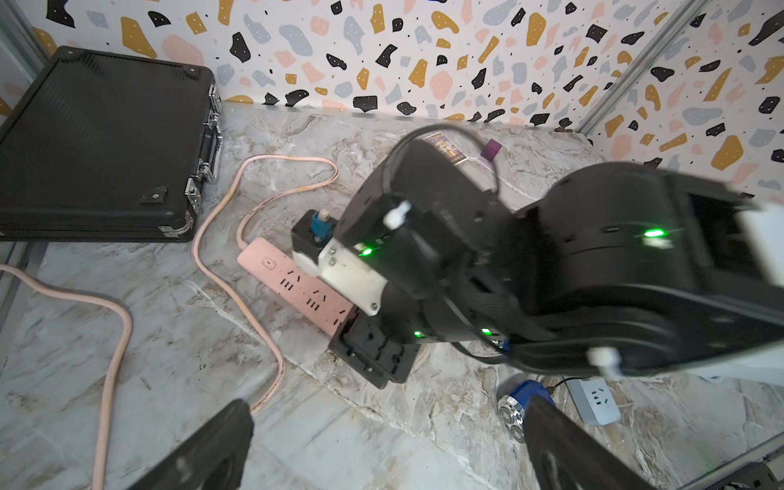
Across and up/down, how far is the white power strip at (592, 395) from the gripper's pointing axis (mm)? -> Move 280 millimeters to the right and 241 millimeters down.
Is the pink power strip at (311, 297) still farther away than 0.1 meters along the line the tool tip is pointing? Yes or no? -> Yes
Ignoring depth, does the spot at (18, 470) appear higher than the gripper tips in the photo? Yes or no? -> No.
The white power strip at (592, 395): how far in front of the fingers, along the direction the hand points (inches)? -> The white power strip at (592, 395): 7.5 inches.
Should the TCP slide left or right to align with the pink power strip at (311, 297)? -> Should be left.
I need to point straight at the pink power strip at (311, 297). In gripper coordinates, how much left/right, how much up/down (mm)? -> To center the pink power strip at (311, 297) on the tool axis, the gripper moves 95 millimeters to the left and 112 millimeters down.
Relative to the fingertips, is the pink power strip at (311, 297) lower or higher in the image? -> The pink power strip at (311, 297) is higher in the image.
